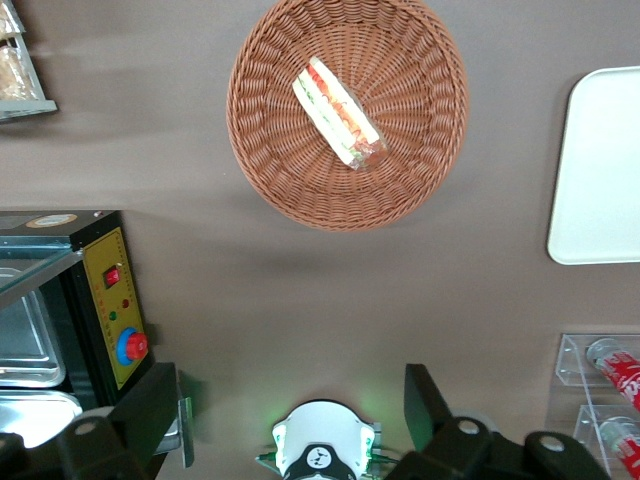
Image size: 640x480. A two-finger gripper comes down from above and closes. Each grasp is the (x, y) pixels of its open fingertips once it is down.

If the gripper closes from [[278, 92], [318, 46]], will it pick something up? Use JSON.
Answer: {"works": false, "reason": "slips"}

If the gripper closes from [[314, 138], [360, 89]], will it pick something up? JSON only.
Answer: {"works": true}

